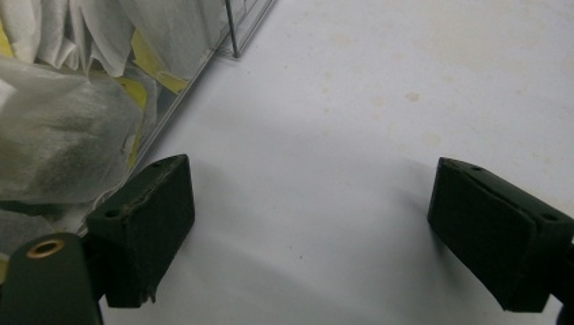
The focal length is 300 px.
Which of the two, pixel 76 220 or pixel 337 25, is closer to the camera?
pixel 76 220

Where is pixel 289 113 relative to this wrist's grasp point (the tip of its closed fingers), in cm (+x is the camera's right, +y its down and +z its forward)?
(-0.8, -2.7, 0.8)

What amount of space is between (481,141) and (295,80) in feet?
0.260

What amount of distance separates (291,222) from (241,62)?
0.075 metres

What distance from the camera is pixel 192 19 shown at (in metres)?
0.101

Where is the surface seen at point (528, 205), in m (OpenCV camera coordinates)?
(0.053, 0.009, 0.063)

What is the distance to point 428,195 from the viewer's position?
10.6 centimetres

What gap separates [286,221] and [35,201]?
0.229ft

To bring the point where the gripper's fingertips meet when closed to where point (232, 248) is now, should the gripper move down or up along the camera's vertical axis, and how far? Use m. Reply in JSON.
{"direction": "down", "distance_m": 0.022}

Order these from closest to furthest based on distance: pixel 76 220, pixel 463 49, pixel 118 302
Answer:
pixel 118 302 → pixel 76 220 → pixel 463 49

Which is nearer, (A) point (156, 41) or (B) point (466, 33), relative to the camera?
(A) point (156, 41)

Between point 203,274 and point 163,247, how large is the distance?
0.026 m

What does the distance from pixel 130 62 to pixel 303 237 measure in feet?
0.253

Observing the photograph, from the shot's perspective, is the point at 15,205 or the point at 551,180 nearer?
the point at 15,205

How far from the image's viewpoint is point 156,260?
6.9 cm

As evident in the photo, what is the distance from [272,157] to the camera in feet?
0.366

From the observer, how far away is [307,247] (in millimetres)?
97

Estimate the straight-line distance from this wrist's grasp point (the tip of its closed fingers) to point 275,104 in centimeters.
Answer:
3.5

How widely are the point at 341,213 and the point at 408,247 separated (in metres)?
0.024

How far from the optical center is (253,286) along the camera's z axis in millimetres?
92

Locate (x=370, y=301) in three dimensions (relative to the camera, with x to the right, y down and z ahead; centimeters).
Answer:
(2.6, 4.3, 9.0)

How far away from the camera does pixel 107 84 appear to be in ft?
0.269

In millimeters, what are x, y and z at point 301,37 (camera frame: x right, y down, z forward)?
(7, -60, 140)

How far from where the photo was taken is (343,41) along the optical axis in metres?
0.139

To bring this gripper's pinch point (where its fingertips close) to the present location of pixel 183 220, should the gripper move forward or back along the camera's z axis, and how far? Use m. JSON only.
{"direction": "back", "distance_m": 0.030}

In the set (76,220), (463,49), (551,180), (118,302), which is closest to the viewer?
(118,302)

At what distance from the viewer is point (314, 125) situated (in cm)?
11.8
